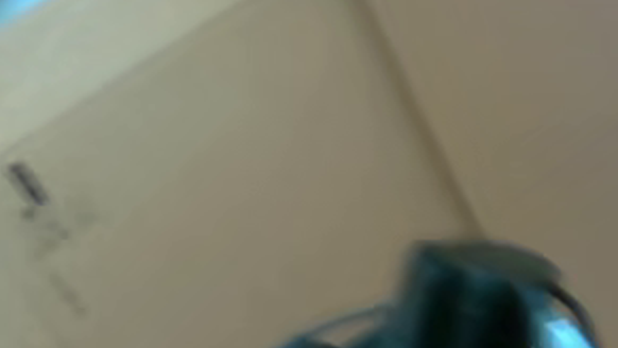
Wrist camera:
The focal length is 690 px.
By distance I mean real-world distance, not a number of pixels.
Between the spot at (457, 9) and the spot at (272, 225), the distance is 43.0 cm.
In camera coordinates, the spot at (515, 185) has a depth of 84.1 cm.
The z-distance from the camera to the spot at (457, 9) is 77.6 cm.
